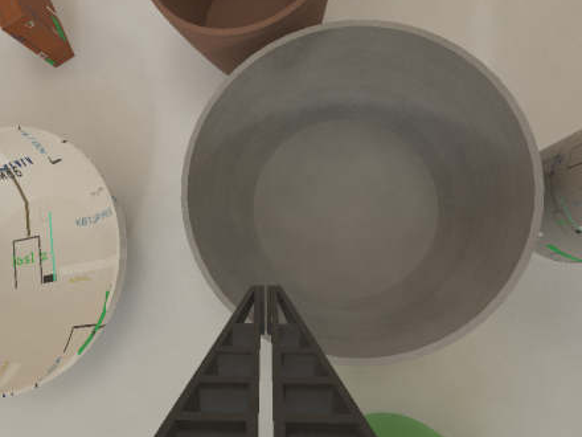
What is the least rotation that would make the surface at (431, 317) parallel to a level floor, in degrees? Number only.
81
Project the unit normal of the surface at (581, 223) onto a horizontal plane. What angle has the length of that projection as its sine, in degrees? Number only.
90
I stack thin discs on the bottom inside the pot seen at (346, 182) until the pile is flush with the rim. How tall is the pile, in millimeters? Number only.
76
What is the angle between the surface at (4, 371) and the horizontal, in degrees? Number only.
56
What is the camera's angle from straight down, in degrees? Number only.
8
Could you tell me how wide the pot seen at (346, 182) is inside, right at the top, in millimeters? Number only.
152
